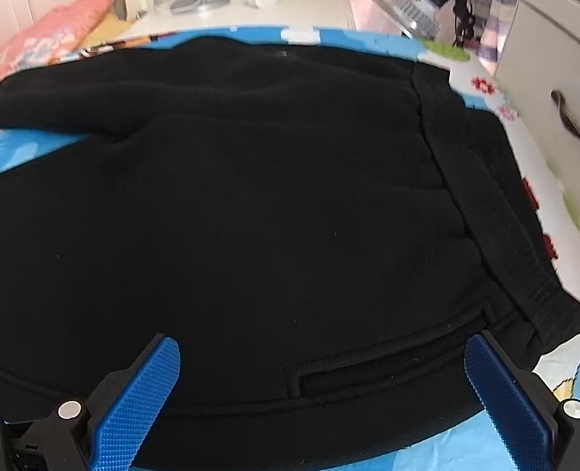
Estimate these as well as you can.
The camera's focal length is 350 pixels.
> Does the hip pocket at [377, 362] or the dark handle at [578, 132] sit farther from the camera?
The dark handle.
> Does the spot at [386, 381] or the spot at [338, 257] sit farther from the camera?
The spot at [338, 257].
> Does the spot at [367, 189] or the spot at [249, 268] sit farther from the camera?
The spot at [367, 189].
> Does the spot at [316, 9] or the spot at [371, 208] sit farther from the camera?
The spot at [316, 9].
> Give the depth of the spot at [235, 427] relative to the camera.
14.1 centimeters.
